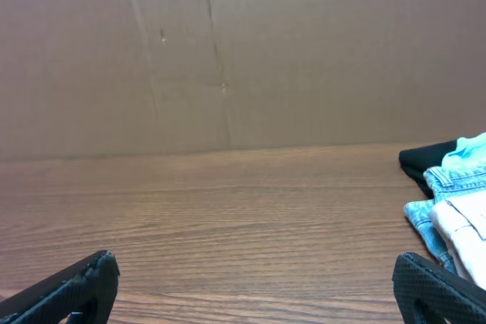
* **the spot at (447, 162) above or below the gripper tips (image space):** Above
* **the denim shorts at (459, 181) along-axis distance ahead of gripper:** 9.9 in
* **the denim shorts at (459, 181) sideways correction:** Right 10.0 in
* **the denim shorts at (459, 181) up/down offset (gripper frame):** Down 4.2 in
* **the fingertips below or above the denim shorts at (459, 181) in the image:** Below
